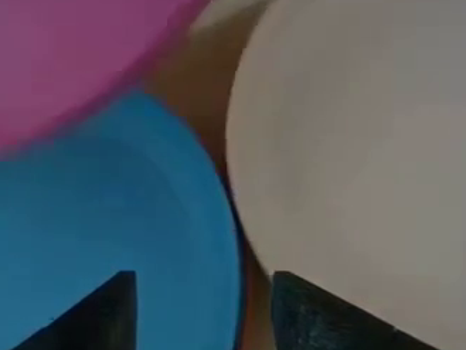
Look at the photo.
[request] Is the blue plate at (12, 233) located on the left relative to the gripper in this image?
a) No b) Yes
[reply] b) Yes
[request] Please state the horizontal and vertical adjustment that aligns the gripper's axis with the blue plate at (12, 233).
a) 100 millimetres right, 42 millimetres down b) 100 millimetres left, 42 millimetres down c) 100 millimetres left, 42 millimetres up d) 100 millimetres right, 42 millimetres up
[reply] b) 100 millimetres left, 42 millimetres down
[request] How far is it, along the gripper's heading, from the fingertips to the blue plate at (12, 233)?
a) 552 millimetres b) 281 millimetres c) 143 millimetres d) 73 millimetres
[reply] c) 143 millimetres
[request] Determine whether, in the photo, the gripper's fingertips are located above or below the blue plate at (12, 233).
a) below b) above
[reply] a) below
